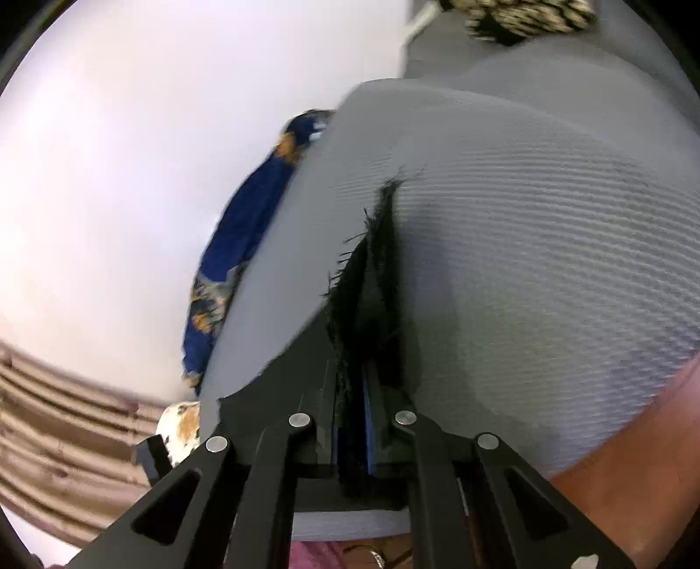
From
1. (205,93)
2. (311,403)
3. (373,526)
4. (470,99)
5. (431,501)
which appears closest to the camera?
(431,501)

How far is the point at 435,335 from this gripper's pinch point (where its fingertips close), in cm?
5.0

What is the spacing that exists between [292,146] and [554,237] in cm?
50.2

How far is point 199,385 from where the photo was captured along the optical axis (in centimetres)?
92.3

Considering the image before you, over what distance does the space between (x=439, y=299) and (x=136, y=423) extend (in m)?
1.526

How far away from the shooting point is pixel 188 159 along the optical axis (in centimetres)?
48.0

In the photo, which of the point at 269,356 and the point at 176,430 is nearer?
the point at 269,356

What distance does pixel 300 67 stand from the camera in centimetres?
39.6

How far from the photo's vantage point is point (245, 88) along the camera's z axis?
0.404m

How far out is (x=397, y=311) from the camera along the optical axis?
0.171 meters

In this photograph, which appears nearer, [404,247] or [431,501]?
[431,501]

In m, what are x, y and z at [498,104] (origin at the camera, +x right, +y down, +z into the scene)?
(0.109, -0.140, 0.136)

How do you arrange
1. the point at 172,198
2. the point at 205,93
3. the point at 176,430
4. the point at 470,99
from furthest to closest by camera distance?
the point at 176,430, the point at 172,198, the point at 205,93, the point at 470,99

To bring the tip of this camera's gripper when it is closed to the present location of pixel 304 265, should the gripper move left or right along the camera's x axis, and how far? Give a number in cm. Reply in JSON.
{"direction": "left", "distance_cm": 5.6}

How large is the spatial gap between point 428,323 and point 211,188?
1.995ft

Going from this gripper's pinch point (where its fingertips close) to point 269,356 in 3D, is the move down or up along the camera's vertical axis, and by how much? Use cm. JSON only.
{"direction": "down", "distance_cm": 4.1}

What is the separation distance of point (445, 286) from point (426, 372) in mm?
49

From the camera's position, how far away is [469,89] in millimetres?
165

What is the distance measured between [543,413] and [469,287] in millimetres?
75

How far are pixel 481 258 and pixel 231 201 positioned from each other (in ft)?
1.876

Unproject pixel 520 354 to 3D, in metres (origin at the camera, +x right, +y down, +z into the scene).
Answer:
(0.075, 0.025, 0.099)

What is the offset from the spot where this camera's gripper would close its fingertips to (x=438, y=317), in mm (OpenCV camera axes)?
(48, -26, 14)

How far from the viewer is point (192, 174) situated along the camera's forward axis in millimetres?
509

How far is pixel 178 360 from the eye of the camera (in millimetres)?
962

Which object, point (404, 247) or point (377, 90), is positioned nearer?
point (404, 247)

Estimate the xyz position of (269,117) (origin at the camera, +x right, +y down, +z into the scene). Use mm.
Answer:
(-169, -383, 464)

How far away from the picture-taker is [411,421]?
0.259 ft
